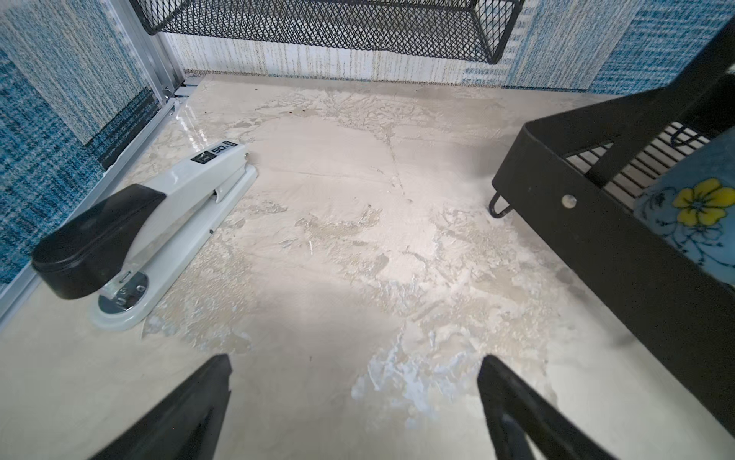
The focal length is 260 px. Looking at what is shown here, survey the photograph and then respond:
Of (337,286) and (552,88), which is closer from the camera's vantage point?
(337,286)

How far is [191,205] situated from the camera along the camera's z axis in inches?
7.40

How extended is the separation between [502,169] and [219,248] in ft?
0.757

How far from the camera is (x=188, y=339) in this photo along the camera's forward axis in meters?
0.161

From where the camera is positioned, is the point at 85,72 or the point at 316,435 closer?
the point at 316,435

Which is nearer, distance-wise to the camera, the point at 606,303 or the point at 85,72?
the point at 606,303

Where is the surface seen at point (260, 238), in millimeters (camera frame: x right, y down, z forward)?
(-76, 11, 208)

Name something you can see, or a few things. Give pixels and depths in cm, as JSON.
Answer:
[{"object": "grey-and-black stapler", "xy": [142, 222], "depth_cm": 15.6}]

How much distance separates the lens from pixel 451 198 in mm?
242

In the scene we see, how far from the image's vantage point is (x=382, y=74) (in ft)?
1.264

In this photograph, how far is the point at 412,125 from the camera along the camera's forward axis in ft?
1.021

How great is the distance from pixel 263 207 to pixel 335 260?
0.081 m

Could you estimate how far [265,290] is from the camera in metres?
0.182

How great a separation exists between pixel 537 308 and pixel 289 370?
0.568 ft

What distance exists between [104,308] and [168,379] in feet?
0.213

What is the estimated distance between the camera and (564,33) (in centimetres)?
34.6

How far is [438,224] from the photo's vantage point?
22.3 centimetres

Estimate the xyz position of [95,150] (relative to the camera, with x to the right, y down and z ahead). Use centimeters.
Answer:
(-29.8, -7.8, 29.4)
